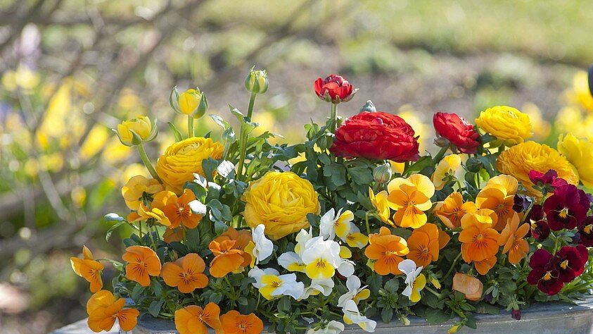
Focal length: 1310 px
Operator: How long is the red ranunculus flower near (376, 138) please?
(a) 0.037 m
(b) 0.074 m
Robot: b
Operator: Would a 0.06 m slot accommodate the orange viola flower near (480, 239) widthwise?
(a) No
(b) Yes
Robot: b
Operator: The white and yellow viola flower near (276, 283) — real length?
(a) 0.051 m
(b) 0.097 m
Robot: a
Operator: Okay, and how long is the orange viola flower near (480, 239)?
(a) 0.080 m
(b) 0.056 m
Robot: b
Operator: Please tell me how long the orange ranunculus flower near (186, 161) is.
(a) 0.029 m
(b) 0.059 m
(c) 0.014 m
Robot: b
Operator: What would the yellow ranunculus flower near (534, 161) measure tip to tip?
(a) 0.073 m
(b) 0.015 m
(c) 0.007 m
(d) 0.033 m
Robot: a
